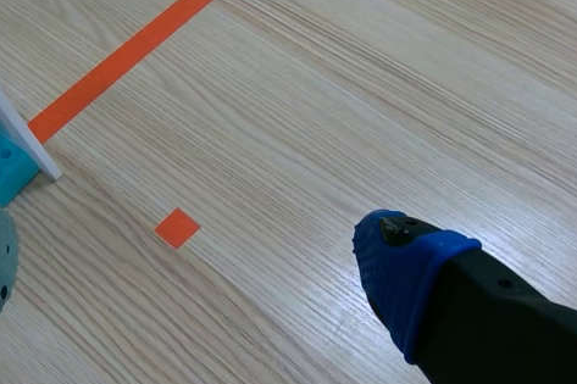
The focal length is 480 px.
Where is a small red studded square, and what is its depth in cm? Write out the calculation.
Location: (176, 229)
Edge pixels: (165, 240), (188, 217)
Span in the image = sqrt((188 - 165)^2 + (240 - 217)^2) = 33 px
True span ≈ 2.0 cm
Depth = focal length * true span / span in the image = 480 * 2.0 / 33 = 29.1 cm
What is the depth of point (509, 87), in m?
0.334
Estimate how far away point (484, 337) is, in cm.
8.0
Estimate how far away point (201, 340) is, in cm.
25.9
